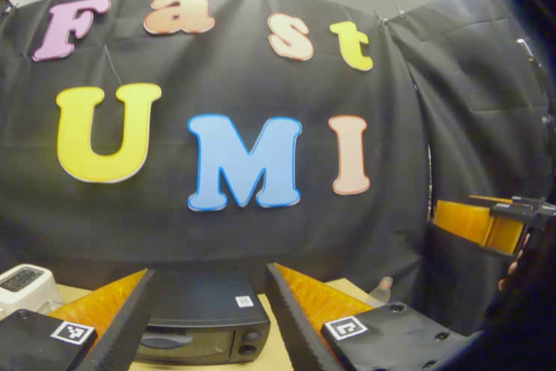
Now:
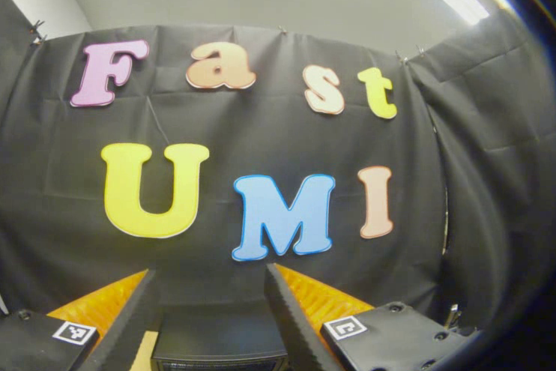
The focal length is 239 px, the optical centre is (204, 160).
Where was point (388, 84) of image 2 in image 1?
[364, 38]
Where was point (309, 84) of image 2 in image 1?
[275, 30]
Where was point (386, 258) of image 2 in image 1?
[364, 221]
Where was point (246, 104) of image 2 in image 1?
[204, 47]
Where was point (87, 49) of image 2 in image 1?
[52, 10]
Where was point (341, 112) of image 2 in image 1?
[309, 58]
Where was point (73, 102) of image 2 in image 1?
[35, 57]
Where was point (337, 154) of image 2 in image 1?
[305, 100]
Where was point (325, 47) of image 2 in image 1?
[295, 0]
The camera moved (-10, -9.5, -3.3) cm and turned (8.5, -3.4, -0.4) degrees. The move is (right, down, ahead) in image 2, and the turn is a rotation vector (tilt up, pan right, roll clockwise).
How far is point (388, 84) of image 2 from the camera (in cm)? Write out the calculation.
In image 1: (364, 38)
Lens distortion: too large to triangulate
Depth ≈ 83.4 cm
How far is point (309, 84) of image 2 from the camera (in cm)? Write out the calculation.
In image 1: (275, 30)
Lens distortion: too large to triangulate
Depth ≈ 83.2 cm
